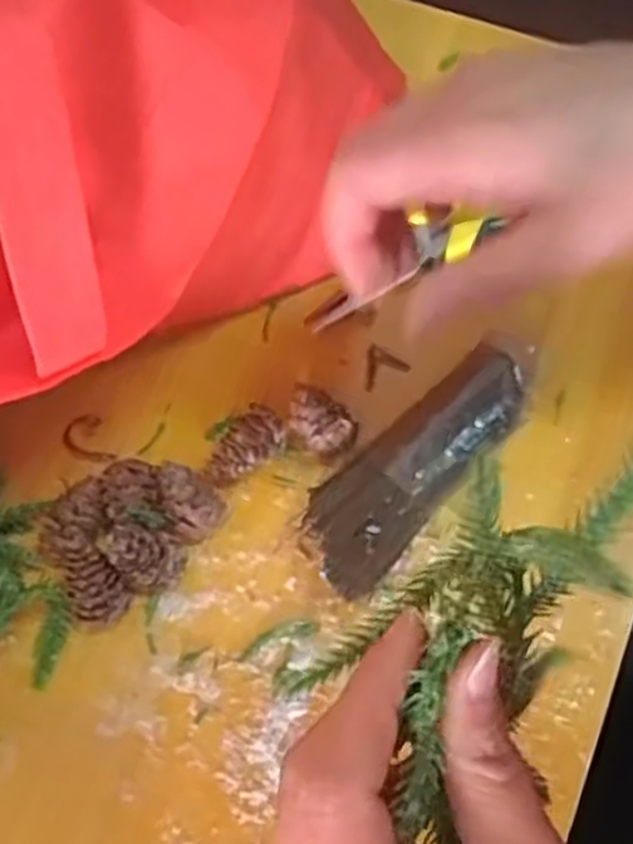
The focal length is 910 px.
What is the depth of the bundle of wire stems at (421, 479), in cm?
37.6
